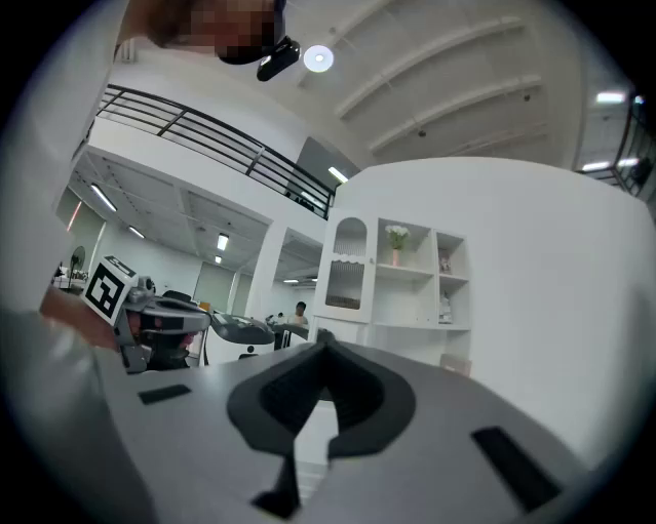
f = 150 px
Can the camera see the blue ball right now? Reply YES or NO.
NO

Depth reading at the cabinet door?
The cabinet door sits about 33.2 in away.

